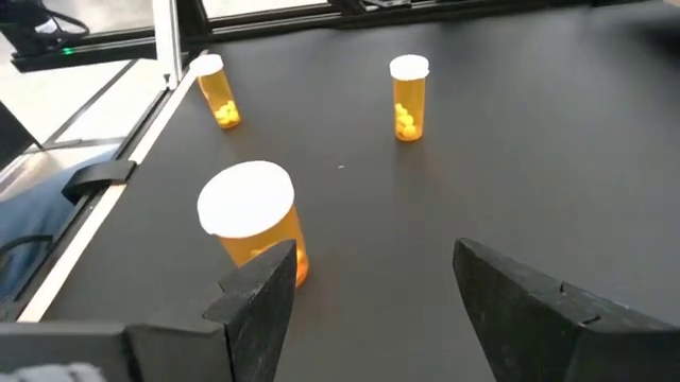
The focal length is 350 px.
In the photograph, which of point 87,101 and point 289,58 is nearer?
point 289,58

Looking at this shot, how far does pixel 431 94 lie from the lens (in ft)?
1.062

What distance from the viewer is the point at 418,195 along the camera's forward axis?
23.8 centimetres

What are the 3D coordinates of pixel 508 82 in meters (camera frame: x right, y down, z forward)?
(0.159, -0.105, 0.324)

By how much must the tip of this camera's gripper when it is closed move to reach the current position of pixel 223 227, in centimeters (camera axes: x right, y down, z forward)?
(-6.3, -0.3, 4.4)

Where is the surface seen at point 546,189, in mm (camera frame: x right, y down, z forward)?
(137, -2, 228)

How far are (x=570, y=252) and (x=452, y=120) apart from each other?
0.143 m

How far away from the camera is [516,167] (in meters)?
0.246

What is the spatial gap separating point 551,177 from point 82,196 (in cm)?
36.4

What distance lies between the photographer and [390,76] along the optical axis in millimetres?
356

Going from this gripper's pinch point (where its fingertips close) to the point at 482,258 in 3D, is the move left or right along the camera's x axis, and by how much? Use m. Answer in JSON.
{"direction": "right", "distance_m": 0.026}

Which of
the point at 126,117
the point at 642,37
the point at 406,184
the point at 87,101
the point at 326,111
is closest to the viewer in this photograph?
the point at 406,184

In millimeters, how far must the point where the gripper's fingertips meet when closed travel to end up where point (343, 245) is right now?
108

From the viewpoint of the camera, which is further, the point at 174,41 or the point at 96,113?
the point at 96,113

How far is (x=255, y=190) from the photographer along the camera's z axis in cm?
16.6

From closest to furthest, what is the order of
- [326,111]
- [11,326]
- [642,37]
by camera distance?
[11,326]
[326,111]
[642,37]

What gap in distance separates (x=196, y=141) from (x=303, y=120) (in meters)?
0.101

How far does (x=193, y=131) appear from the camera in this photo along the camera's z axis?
1.078 feet

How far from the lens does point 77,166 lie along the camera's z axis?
32.5 centimetres

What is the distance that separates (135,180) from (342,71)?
232 millimetres

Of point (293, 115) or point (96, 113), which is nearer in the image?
point (293, 115)

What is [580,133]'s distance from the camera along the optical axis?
0.263 metres

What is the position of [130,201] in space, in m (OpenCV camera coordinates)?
(-0.166, 0.007, 0.268)

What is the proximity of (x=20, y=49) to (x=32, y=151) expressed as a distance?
1.999 meters

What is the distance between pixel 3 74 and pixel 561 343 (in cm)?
293.0

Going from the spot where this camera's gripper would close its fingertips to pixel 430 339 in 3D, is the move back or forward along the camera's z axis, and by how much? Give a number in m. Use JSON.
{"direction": "forward", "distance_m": 0.061}

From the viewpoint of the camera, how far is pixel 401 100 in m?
0.259
